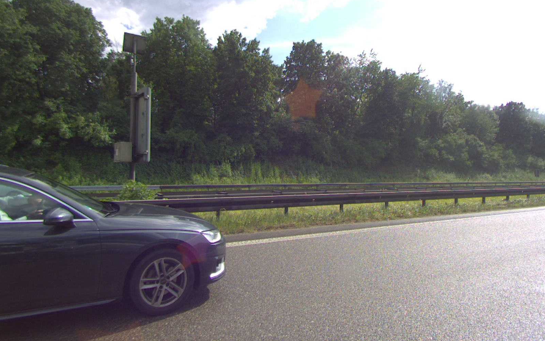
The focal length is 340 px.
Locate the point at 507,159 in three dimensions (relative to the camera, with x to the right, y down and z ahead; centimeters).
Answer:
(4516, -215, 6592)

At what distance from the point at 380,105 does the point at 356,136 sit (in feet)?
18.1

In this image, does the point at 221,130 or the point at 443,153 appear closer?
the point at 221,130

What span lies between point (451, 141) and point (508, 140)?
91.9ft

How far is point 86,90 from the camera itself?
34142mm

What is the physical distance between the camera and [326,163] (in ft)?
148

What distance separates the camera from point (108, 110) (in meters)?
32.0

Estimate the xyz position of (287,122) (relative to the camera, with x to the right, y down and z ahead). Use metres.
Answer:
(1.80, -5.75, 41.89)

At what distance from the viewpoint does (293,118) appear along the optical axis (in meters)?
45.2

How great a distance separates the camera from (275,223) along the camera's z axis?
8050 millimetres

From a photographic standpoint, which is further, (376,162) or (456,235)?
(376,162)

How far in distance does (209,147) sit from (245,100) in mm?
7343

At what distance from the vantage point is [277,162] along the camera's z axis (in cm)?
4107

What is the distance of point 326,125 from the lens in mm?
48841

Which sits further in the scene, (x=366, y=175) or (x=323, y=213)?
(x=366, y=175)

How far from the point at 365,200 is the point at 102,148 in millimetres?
27396

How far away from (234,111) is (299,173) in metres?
10.1

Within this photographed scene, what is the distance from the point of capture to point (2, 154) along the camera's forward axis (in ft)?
86.7

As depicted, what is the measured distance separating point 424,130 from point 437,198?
5504cm

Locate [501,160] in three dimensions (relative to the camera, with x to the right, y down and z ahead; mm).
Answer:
(44410, -1923, 66522)

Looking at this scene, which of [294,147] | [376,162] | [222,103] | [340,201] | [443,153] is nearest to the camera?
[340,201]

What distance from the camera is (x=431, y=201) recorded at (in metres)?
13.1

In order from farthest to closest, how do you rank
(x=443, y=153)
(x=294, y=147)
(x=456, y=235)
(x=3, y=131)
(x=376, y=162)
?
(x=443, y=153)
(x=376, y=162)
(x=294, y=147)
(x=3, y=131)
(x=456, y=235)
